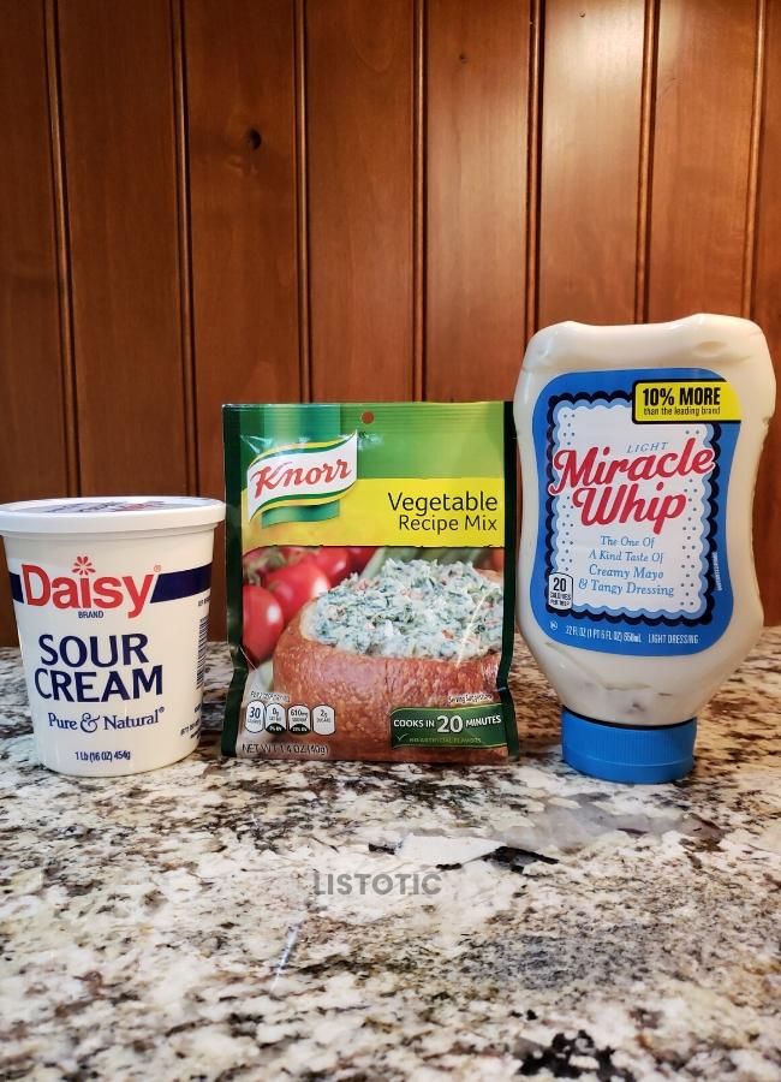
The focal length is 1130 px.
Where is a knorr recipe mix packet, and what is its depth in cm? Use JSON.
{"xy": [370, 582], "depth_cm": 50.9}
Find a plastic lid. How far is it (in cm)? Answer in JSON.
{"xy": [627, 749], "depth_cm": 47.1}
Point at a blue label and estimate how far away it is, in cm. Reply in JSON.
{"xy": [633, 510], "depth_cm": 45.9}
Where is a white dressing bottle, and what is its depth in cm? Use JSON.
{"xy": [638, 528], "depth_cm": 45.9}
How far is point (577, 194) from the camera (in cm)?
66.8
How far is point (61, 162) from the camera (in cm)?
66.4
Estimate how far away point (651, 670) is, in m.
0.46
